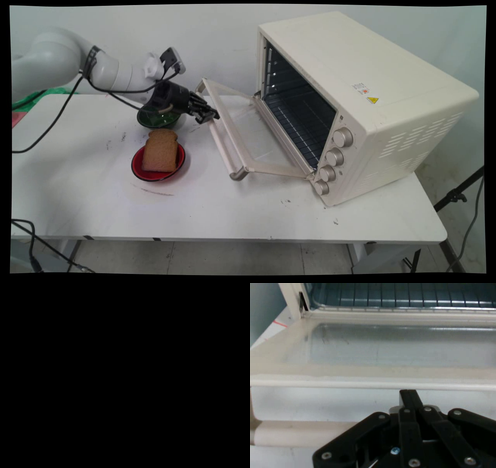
(1) Is the surface at (380, 435) in excess of 30 centimeters from the lens?
[a] Yes
[b] No
Solution: [b] No
(2) Tell me the distance from the camera to the surface at (316, 419).
[a] 33.1 centimeters
[b] 50.0 centimeters
Solution: [a] 33.1 centimeters
(3) How far is the surface at (293, 294) from where the picture was taken?
[a] 35.3 centimeters
[b] 71.5 centimeters
Solution: [a] 35.3 centimeters
